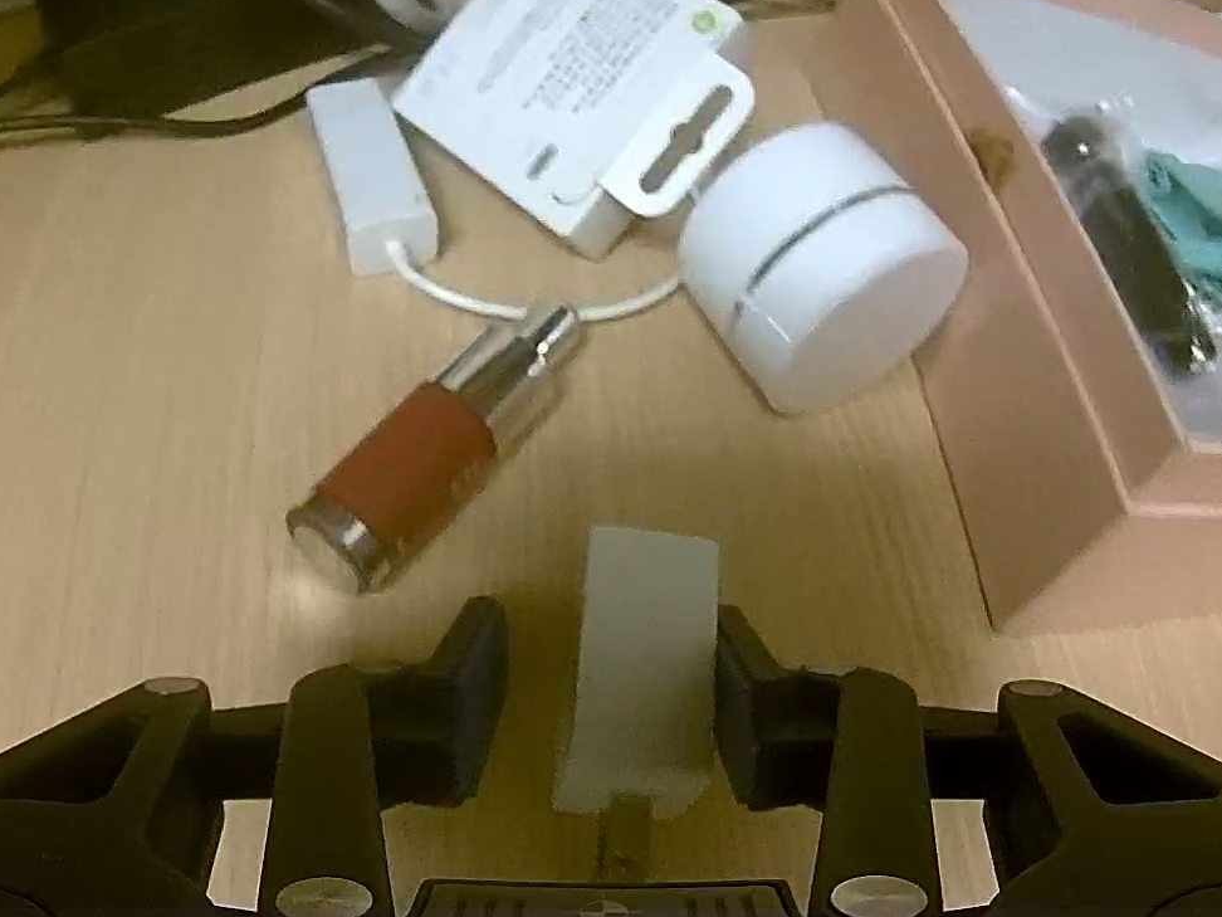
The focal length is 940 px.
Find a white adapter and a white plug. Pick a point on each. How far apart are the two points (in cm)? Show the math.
White adapter: pixel (586, 83), depth ≈ 21.3 cm
White plug: pixel (377, 185), depth ≈ 21.6 cm
Difference across the image ≈ 5.5 cm
Depth difference = 21.6 - 21.3 = 0.3 cm
Distance = √(difference across the image² + depth difference²) = √(5.5² + 0.3²) = 5.5 cm
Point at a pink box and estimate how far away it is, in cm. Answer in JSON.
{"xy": [1096, 510], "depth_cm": 15.3}
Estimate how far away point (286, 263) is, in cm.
21.9
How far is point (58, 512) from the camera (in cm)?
17.0
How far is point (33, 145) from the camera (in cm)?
23.2
